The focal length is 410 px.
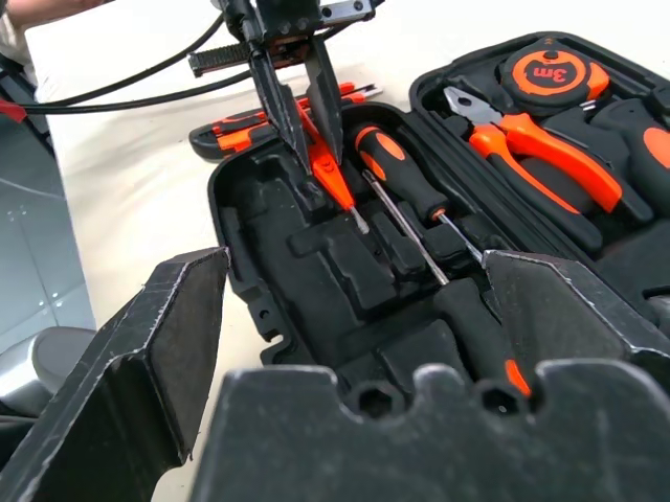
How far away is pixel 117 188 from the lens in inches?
12.24

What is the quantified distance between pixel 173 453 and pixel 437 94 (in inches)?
11.30

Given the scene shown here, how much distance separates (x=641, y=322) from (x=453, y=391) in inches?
1.40

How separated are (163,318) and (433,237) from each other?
0.578 feet

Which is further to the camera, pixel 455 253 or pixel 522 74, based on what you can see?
pixel 522 74

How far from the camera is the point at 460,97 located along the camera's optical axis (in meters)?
0.282

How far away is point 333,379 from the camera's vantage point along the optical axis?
52 millimetres

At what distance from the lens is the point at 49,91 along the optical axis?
406mm

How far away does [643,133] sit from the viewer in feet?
0.771

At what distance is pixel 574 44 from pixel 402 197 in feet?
0.580

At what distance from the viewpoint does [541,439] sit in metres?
0.043

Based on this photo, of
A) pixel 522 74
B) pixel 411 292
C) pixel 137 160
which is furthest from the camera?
pixel 137 160

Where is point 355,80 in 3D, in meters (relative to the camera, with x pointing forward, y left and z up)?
(0.343, -0.021, 0.140)

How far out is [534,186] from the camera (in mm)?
222

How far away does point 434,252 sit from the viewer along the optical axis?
21.6cm

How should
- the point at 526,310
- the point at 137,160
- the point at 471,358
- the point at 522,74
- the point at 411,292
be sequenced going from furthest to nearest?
the point at 137,160
the point at 522,74
the point at 411,292
the point at 471,358
the point at 526,310

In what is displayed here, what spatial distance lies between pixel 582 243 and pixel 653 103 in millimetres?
117

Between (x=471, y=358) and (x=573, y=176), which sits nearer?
(x=471, y=358)

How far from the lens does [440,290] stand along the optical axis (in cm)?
20.1

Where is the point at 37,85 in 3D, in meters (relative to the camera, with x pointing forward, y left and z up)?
(0.419, 0.298, 0.166)

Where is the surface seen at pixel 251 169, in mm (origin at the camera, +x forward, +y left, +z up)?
(277, 52, 53)

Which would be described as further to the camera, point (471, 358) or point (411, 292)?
point (411, 292)
